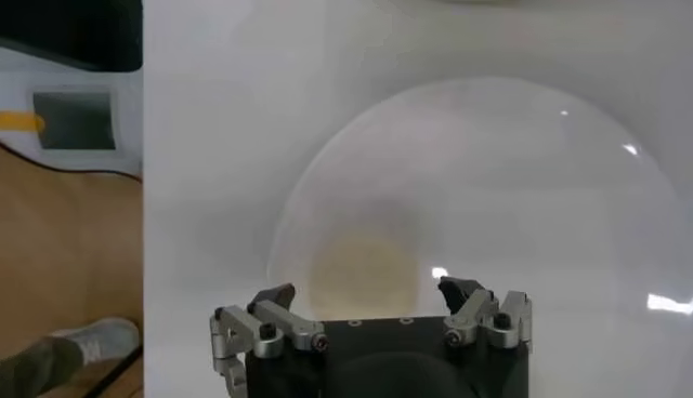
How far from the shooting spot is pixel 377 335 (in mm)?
154

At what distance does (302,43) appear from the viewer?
267 millimetres

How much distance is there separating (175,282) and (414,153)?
205 millimetres

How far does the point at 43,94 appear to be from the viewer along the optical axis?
733mm

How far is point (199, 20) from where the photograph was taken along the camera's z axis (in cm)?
26.5

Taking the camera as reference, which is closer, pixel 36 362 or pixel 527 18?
pixel 527 18

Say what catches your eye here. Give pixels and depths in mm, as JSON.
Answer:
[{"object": "bun", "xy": [363, 270], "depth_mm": 272}]

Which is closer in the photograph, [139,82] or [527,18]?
[527,18]

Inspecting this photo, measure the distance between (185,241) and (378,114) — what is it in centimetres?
17.4

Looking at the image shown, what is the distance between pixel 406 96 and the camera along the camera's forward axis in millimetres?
264

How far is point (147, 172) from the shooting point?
0.27m

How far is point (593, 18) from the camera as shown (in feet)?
0.90

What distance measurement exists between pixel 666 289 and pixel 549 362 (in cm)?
10.9

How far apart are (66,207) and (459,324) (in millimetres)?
1115

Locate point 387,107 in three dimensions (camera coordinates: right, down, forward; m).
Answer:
(0.028, -0.073, 0.264)

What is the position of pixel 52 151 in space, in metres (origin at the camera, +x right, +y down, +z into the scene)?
(-0.632, -0.115, 0.751)

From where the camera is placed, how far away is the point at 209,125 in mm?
267
